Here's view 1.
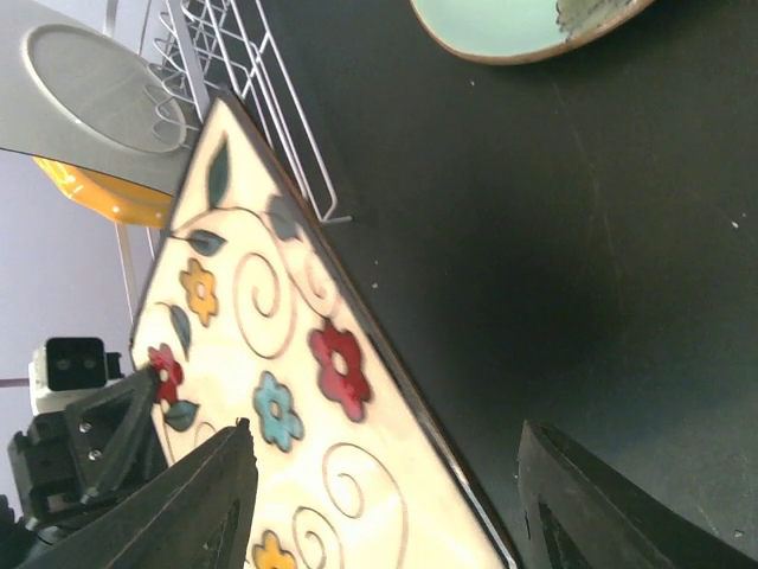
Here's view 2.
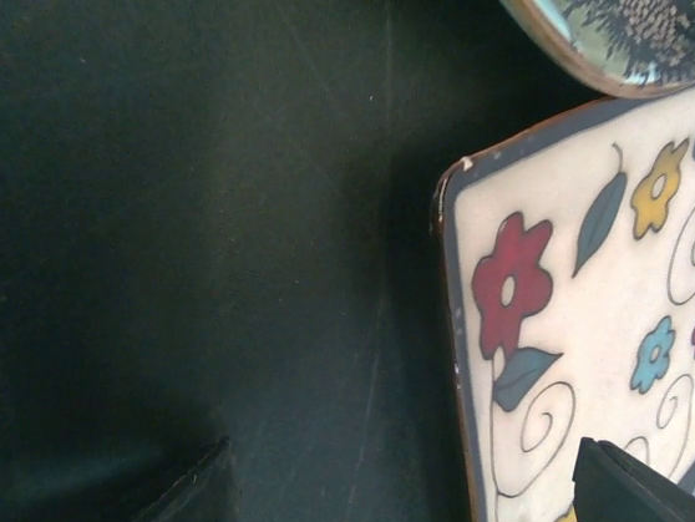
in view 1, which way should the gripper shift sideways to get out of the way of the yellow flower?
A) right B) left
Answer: A) right
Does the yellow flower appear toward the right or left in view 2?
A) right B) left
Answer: A) right
